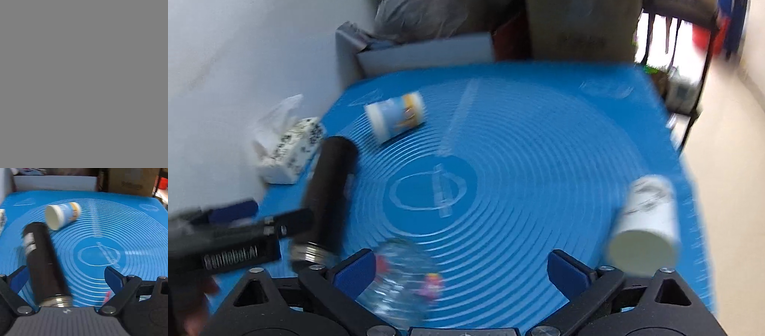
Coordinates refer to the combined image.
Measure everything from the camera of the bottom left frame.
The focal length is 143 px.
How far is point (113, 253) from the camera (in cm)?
33.5
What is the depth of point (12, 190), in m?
0.630
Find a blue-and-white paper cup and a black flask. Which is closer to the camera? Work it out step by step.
Blue-and-white paper cup: at (61, 216), depth: about 36.1 cm
Black flask: at (43, 260), depth: about 24.2 cm
Comparison: 24.2 < 36.1
Closer: black flask
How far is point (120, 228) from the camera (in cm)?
40.4
